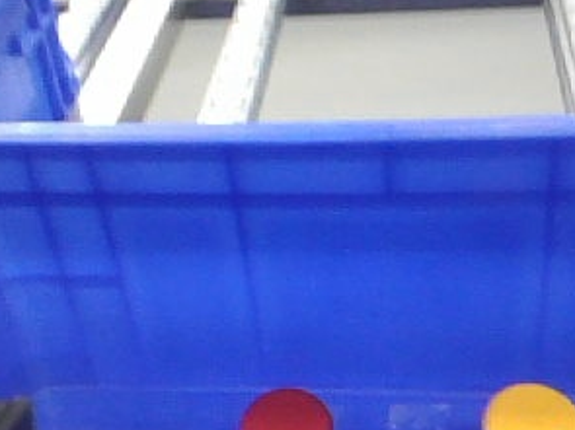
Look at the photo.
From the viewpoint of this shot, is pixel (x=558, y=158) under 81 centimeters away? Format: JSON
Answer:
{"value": true}
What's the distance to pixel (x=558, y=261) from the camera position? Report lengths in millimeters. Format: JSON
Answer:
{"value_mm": 437}
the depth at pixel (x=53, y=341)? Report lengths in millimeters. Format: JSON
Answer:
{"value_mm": 505}
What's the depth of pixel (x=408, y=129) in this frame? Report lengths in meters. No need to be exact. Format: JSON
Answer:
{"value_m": 0.41}
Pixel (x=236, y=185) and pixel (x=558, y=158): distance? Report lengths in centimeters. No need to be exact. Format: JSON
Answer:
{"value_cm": 14}
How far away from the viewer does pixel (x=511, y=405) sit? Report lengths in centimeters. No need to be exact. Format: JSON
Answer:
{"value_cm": 39}
